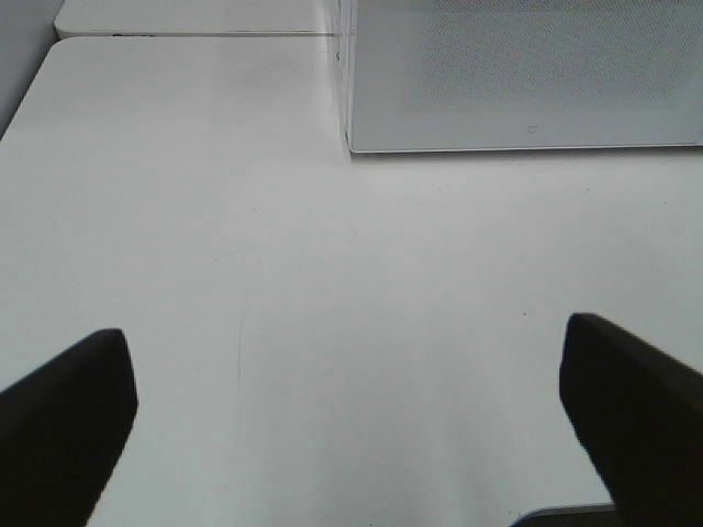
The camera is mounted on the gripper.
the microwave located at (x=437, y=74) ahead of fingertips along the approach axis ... 0.387 m
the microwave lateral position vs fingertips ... 0.082 m to the right
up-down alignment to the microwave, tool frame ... 0.039 m up
